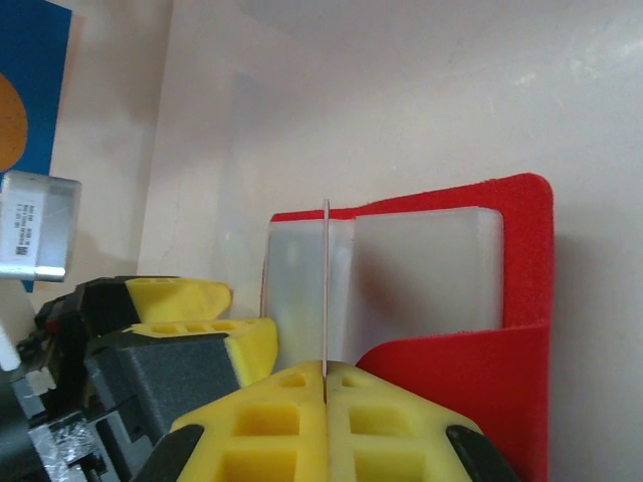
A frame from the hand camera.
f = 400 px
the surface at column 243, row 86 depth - 0.291 metres
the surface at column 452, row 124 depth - 0.124 metres
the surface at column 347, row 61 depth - 0.179 metres
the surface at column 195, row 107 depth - 0.408 metres
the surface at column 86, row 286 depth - 0.223 metres
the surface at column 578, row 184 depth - 0.091 metres
